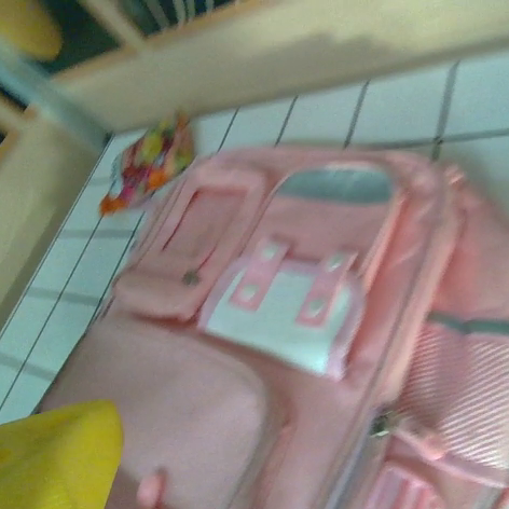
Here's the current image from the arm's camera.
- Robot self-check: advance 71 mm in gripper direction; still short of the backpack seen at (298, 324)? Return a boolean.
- true
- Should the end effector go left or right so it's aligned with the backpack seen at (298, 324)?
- left
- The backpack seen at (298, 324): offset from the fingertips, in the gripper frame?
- 16 mm left, 81 mm down, 154 mm forward
